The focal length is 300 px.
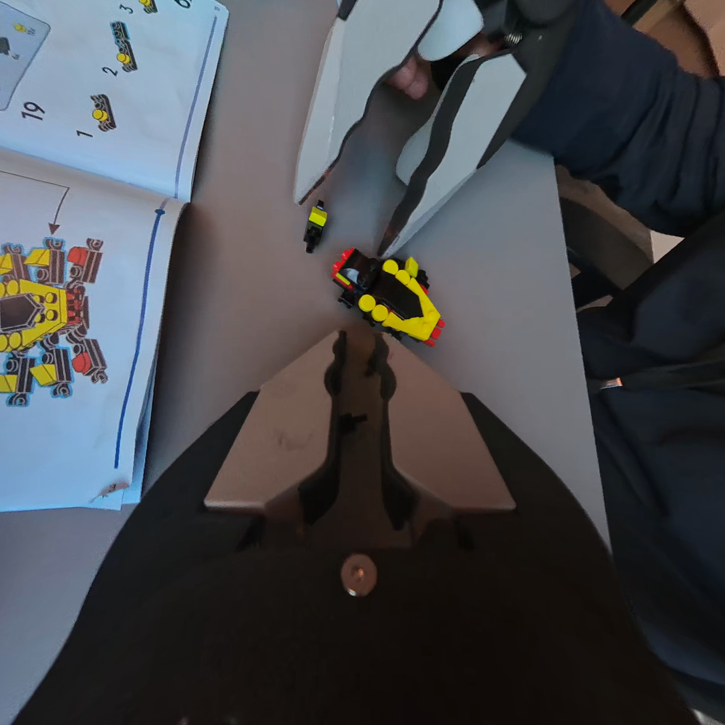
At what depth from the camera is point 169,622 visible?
45 mm

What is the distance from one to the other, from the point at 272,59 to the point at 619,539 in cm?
42.5

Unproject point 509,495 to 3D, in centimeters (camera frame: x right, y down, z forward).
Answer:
(3.2, 2.9, 6.6)

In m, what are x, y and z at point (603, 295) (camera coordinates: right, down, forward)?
(0.342, -0.096, 0.431)

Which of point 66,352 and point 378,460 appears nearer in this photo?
point 66,352

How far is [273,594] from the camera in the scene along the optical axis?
0.047 m

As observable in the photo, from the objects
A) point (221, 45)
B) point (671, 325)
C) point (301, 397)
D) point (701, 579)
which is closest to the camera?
point (301, 397)

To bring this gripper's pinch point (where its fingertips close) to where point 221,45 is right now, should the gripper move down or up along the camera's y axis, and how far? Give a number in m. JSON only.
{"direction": "up", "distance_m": 0.158}

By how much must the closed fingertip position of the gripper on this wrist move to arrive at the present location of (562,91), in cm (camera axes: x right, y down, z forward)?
(15.6, -19.6, 8.5)

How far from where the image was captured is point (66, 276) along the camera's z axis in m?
0.102

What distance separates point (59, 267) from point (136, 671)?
11.9 centimetres

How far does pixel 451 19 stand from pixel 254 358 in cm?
17.3

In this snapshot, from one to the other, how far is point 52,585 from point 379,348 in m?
0.132

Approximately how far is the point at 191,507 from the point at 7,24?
20.7 centimetres

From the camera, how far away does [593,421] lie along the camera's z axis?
275 millimetres

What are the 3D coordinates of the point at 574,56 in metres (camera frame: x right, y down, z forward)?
(0.154, -0.222, 0.221)

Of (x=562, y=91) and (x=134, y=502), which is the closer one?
(x=134, y=502)

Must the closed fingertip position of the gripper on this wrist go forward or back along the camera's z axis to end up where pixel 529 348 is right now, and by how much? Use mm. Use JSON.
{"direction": "forward", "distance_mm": 67}

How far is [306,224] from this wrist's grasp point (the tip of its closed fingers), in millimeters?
68

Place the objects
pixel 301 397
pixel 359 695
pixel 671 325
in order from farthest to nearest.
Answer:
pixel 671 325, pixel 301 397, pixel 359 695

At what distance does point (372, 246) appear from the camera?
18.1 cm

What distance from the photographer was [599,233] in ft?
1.272

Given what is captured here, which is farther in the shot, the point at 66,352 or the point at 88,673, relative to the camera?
the point at 66,352

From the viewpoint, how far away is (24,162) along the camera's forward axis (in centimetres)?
11.0

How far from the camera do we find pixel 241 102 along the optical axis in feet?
0.541

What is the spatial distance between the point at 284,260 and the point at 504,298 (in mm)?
157

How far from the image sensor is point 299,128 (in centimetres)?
17.7
